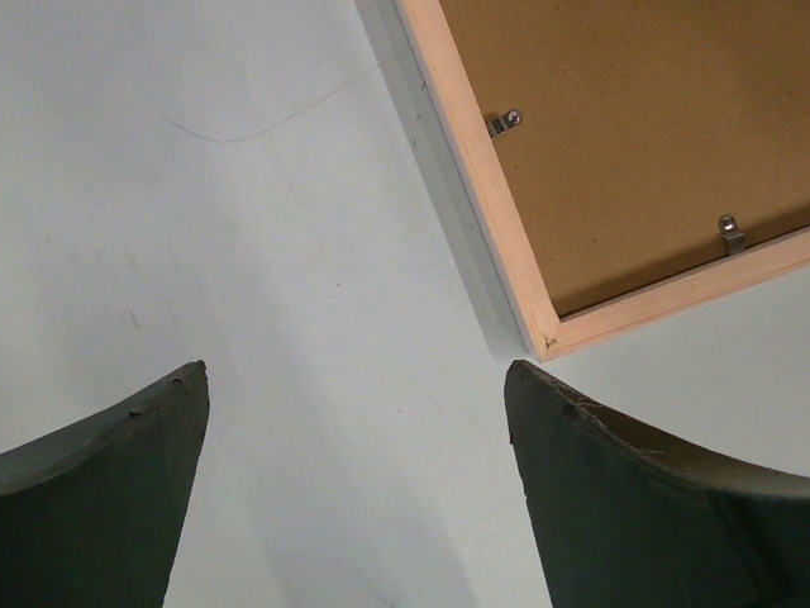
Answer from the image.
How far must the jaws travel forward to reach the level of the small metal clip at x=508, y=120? ~5.9 inches
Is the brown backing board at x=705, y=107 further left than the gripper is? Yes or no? no
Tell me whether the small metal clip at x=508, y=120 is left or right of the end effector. right
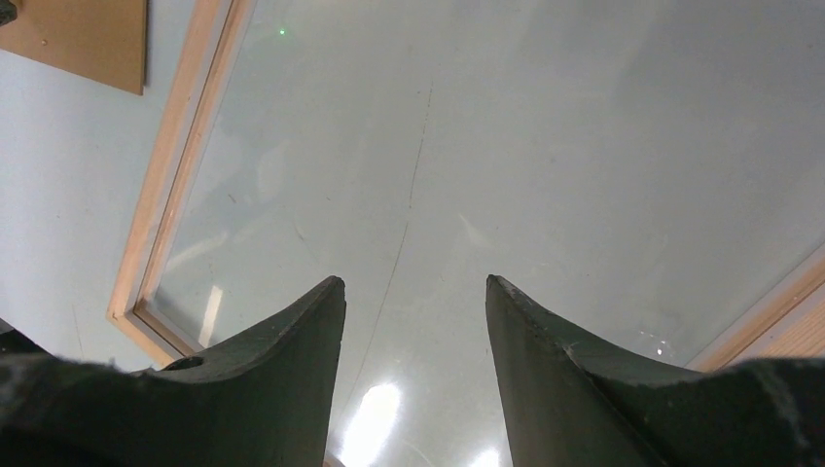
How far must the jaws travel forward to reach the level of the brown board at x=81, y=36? ~7.8 inches
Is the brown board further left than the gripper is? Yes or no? yes
